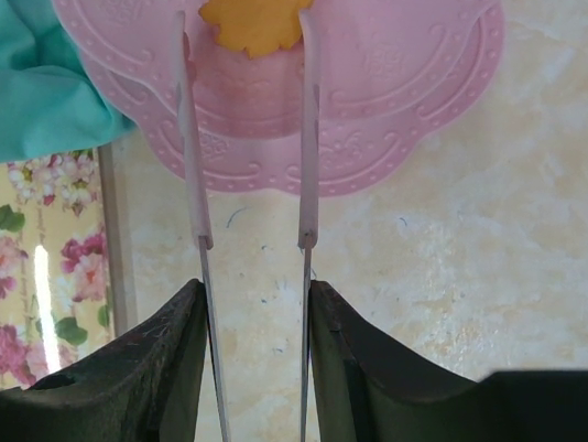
Question: Hey, could you tell me where the yellow-orange snack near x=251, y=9 sits relative to the gripper camera? Give me x, y, z in centimeters, with the axes defined as x right, y up, z backward.
Answer: [-0.8, 8.0, -17.8]

